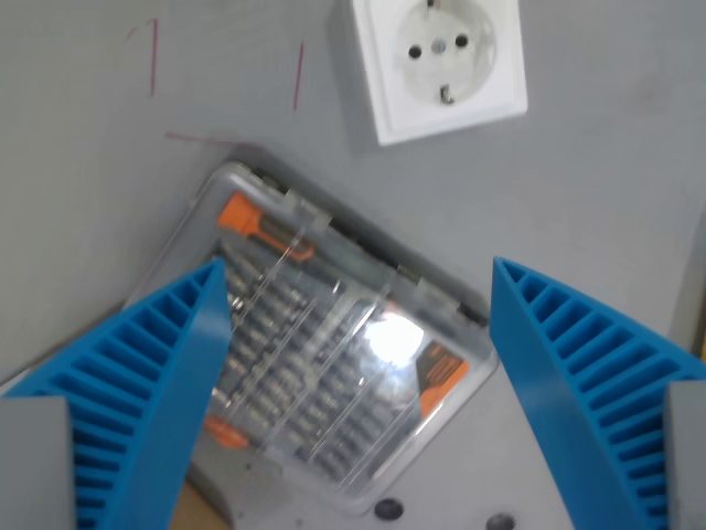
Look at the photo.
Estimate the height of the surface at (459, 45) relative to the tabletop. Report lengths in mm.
Relative to the tabletop, the height of the surface at (459, 45) is 32 millimetres.
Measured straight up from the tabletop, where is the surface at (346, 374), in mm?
Measured up from the tabletop, the surface at (346, 374) is at 19 millimetres.
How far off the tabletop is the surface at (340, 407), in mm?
Relative to the tabletop, the height of the surface at (340, 407) is 20 millimetres.
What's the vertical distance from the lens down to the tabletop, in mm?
The lens's height over the tabletop is 318 millimetres.
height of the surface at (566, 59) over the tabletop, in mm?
Measured up from the tabletop, the surface at (566, 59) is at 0 millimetres.
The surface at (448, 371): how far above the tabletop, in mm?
The surface at (448, 371) is 25 millimetres above the tabletop.
